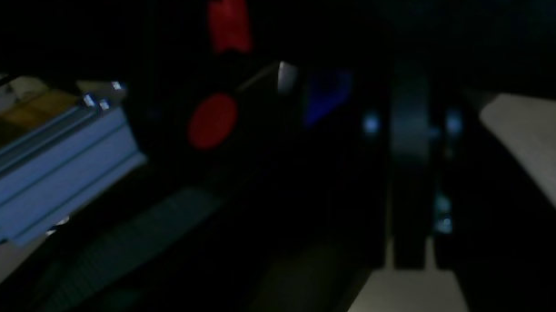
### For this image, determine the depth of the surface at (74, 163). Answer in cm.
Somewhere near 40cm.

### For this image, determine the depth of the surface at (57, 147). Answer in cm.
Somewhere near 40cm.

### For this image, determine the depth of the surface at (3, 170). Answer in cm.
Somewhere near 39cm.

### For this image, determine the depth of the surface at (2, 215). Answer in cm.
Somewhere near 38cm.

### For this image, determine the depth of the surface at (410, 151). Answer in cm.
Somewhere near 9cm.

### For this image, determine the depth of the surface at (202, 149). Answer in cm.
Somewhere near 17cm.

